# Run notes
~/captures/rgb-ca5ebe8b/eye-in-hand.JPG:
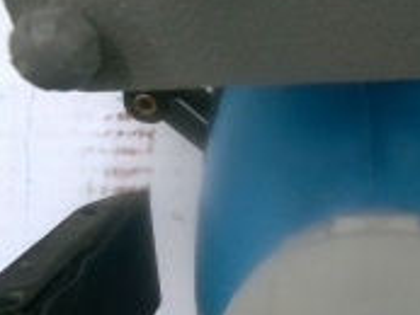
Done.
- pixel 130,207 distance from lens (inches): 4.3
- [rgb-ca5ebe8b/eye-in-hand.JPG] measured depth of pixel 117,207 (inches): 4.3
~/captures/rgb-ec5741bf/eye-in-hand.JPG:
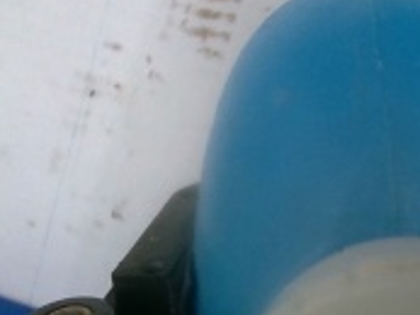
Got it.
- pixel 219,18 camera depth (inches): 12.5
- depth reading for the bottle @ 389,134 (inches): 2.8
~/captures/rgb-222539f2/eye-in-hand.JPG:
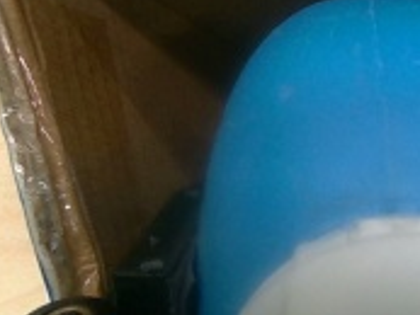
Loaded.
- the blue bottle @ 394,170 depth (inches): 2.6
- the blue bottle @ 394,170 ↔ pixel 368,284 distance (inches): 0.7
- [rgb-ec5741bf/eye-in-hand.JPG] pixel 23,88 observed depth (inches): 14.1
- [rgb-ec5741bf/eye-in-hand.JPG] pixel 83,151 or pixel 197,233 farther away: pixel 83,151
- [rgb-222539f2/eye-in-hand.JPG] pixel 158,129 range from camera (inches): 4.2
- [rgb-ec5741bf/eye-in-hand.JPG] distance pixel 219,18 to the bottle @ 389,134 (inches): 10.2
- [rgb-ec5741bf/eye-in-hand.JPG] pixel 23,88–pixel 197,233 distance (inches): 11.8
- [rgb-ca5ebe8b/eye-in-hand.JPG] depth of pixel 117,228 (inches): 4.0
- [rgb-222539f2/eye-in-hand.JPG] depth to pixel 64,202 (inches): 3.5
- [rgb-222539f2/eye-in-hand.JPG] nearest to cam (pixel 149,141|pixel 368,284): pixel 368,284
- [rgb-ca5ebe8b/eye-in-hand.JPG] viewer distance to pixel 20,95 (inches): 13.8
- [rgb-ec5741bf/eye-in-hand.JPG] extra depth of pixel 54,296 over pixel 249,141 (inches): 11.2
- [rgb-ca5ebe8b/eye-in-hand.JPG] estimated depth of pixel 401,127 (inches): 2.0
